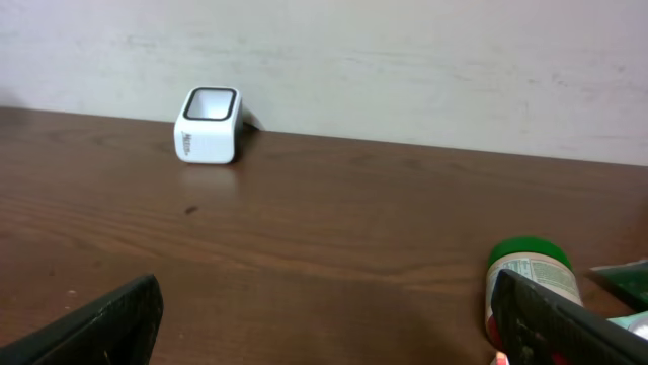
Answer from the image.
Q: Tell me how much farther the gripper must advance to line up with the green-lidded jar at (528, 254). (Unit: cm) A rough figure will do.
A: 15 cm.
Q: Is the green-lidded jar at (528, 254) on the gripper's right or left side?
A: Right.
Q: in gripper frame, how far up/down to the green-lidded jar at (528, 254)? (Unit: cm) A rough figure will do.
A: Down 10 cm.
